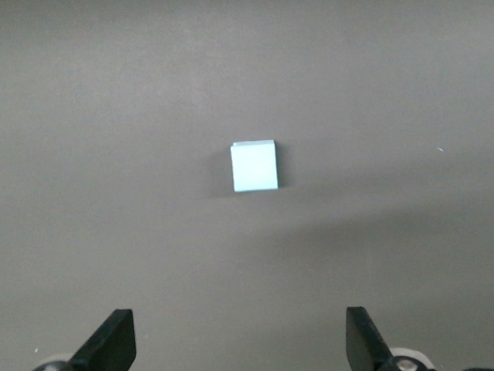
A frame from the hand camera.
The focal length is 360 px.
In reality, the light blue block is 5.7 cm wide.
